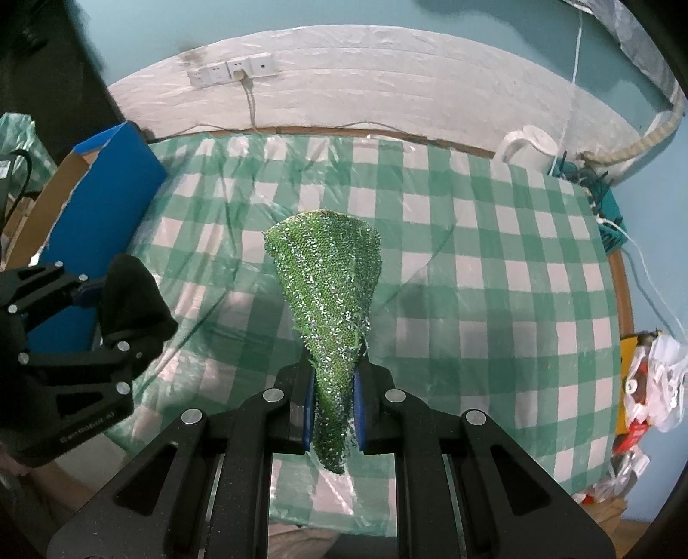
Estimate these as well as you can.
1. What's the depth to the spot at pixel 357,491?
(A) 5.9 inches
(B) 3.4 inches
A
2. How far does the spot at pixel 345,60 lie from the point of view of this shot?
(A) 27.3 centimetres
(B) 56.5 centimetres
B
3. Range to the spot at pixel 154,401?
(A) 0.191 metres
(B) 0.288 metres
A
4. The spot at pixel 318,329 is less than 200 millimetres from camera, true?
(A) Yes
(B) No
A
